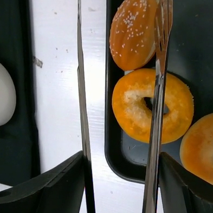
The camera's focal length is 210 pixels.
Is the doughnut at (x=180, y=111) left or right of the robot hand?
Right
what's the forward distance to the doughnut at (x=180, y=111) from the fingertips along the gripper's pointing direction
80 mm
